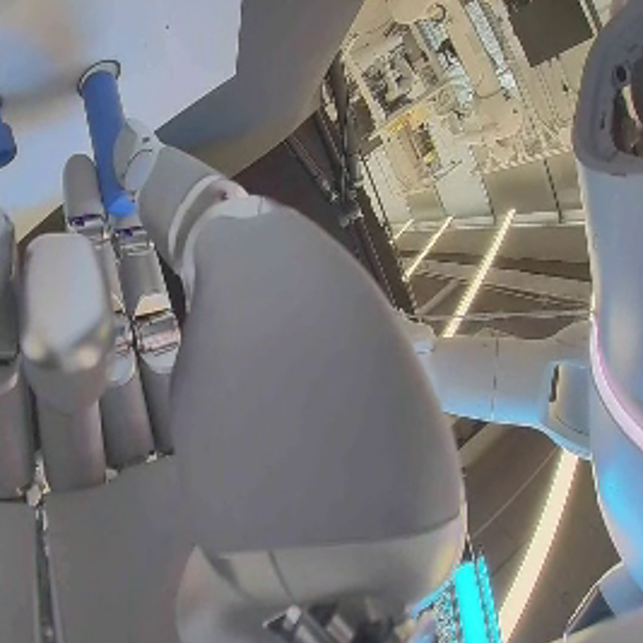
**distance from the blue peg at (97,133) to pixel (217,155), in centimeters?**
32.4

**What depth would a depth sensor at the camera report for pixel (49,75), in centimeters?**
7.8

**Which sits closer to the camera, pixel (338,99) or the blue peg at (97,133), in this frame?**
blue peg at (97,133)

